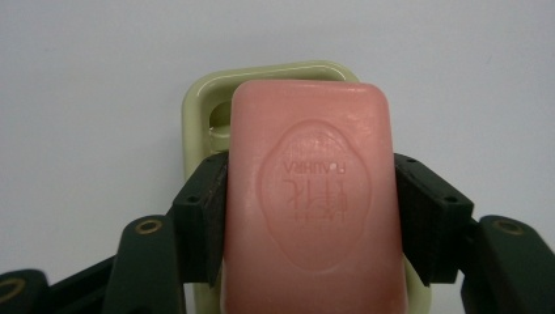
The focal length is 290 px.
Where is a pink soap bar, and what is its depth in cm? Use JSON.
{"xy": [313, 251], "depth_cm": 7.5}
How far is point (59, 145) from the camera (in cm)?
14.9
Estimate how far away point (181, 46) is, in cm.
17.7
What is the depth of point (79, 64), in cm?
16.8
